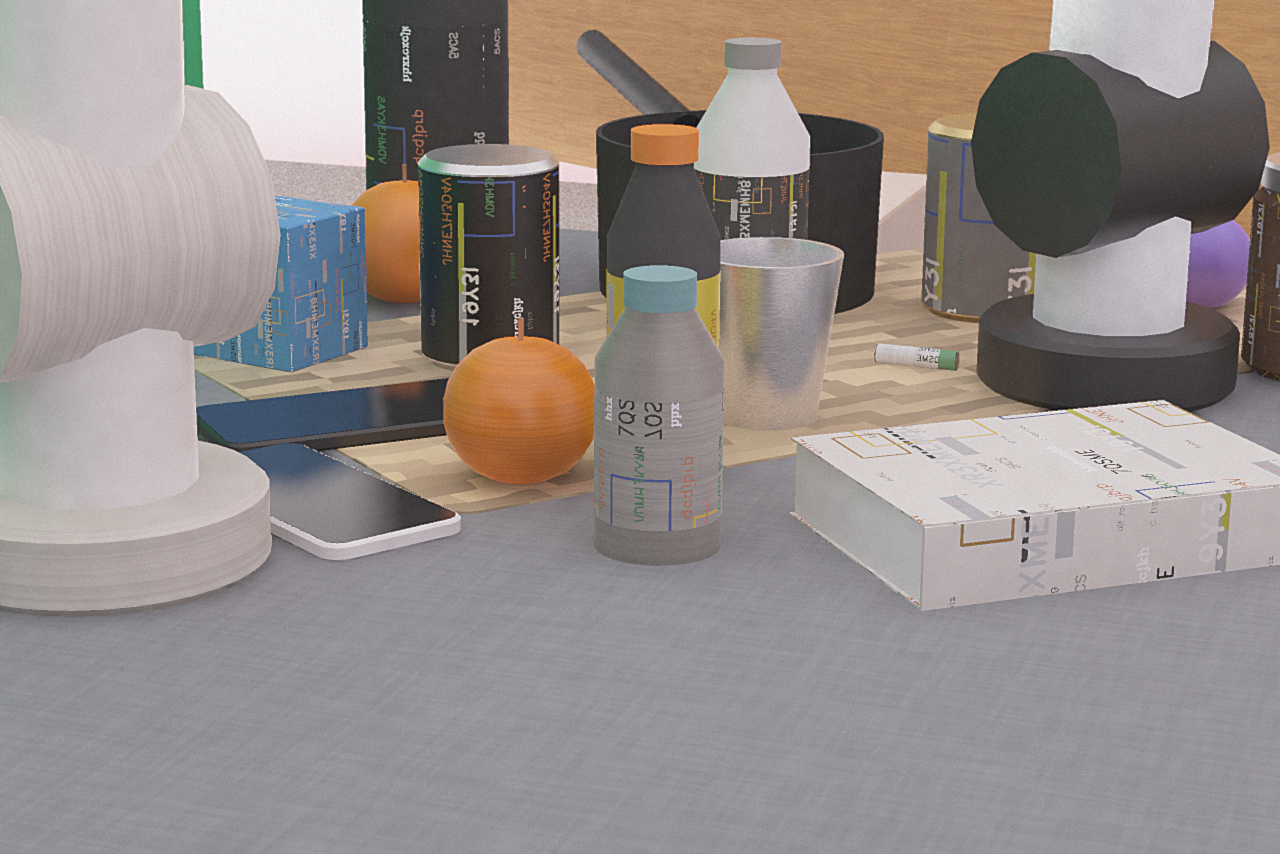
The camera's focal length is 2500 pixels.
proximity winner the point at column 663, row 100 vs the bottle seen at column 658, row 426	bottle seen at column 658, row 426
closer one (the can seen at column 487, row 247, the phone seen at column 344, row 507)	phone
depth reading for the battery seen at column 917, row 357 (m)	1.32
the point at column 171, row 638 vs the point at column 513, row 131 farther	point at column 513, row 131
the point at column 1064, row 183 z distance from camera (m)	1.22
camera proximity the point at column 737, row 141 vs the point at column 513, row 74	point at column 737, row 141
